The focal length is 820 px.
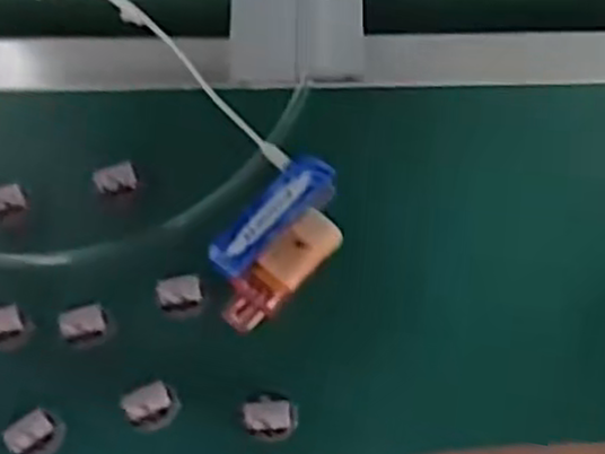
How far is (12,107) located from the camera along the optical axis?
48.3 centimetres

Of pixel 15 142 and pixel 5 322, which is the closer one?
pixel 5 322

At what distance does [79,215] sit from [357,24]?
0.663ft

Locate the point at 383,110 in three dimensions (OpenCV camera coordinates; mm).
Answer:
(50, -72, 508)

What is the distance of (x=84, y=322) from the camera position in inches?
15.98

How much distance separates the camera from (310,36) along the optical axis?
19.47 inches

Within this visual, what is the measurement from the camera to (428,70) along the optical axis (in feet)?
1.69

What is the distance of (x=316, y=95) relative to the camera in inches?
18.92

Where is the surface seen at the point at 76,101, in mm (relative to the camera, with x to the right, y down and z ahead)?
(-136, -75, 496)

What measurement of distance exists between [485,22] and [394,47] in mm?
113

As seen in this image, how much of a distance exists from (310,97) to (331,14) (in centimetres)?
5.9

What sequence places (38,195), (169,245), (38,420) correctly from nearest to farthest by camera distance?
(38,420), (169,245), (38,195)

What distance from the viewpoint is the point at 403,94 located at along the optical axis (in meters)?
0.51

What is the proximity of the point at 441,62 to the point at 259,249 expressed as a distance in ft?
0.60

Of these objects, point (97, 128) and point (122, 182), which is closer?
point (122, 182)

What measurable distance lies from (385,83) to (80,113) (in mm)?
185

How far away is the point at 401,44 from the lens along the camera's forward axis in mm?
504

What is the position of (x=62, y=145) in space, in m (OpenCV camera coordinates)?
(-0.142, -0.049, 0.491)

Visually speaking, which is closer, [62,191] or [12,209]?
[12,209]

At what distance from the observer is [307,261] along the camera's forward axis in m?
0.42

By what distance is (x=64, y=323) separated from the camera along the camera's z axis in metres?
0.41

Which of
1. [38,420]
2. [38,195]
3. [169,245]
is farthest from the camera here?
[38,195]

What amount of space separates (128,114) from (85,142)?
32 mm
